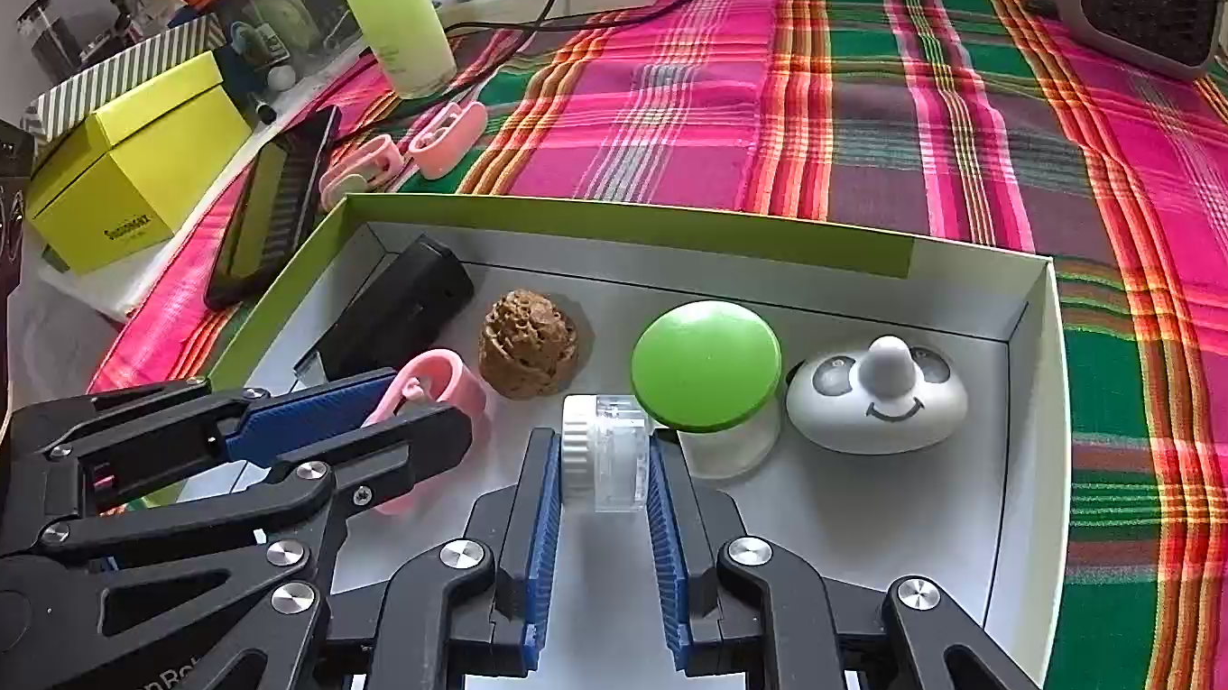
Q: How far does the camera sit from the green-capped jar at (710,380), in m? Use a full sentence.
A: From the lens, the green-capped jar at (710,380) is about 0.116 m away.
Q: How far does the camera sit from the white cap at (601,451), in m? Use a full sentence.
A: From the lens, the white cap at (601,451) is about 0.113 m away.
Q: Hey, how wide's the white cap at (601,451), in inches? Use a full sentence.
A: The width across the white cap at (601,451) works out to 0.7 in.
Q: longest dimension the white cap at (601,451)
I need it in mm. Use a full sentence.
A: The overall length of the white cap at (601,451) works out to 26 mm.
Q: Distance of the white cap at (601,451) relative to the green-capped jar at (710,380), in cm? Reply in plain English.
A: Straight-line distance, the green-capped jar at (710,380) to the white cap at (601,451): 2.7 cm.
